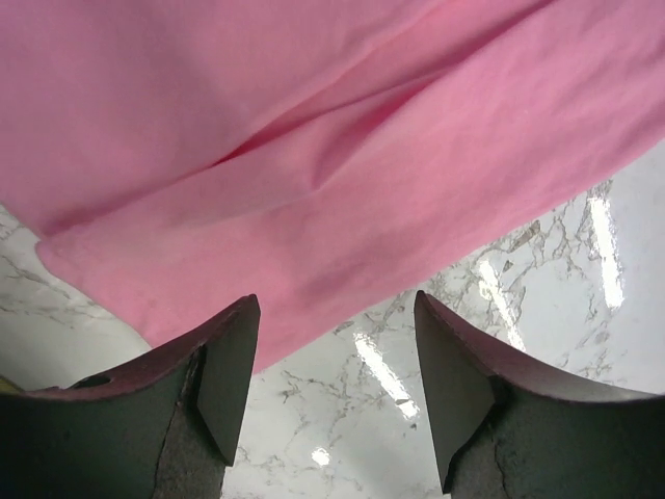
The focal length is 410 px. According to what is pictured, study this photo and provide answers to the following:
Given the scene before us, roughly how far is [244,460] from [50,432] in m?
0.289

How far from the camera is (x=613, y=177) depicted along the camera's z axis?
245 mm

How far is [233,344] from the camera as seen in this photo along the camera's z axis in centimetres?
11.4

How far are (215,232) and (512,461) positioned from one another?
0.176 m

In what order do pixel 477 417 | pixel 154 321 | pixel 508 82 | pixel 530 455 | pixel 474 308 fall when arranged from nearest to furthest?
1. pixel 530 455
2. pixel 477 417
3. pixel 508 82
4. pixel 154 321
5. pixel 474 308

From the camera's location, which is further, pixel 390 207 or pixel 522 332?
pixel 522 332

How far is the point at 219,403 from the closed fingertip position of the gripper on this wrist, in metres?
0.059

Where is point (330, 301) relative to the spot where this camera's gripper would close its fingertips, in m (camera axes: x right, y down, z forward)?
(-0.003, 0.012, 0.097)

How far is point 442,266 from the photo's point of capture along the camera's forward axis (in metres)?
0.251

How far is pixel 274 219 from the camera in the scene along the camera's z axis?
0.214 m

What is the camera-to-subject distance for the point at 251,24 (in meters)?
0.169

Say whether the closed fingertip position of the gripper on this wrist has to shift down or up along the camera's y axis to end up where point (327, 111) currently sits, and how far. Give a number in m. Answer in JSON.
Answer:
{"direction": "up", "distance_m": 0.084}

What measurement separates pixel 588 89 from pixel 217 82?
0.190 metres

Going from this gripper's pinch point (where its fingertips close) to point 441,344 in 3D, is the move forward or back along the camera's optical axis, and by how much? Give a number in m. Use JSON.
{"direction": "back", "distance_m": 0.039}

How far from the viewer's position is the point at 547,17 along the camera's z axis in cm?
19.2

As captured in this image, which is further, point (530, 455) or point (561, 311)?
point (561, 311)

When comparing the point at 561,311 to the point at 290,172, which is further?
the point at 561,311

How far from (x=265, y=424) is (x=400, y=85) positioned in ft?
0.775

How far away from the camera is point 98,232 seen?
19.8cm

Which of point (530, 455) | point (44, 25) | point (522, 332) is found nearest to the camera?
point (530, 455)

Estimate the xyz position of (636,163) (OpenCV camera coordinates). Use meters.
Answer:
(0.180, -0.053, 0.243)

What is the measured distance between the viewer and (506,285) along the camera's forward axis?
0.270 m

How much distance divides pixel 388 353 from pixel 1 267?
0.223 meters

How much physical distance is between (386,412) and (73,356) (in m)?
0.212

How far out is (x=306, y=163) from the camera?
0.664ft

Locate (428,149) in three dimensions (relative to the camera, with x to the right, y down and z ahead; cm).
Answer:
(4.7, -5.3, 21.2)

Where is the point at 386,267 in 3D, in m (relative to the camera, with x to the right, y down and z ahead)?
(0.028, 0.010, 0.243)
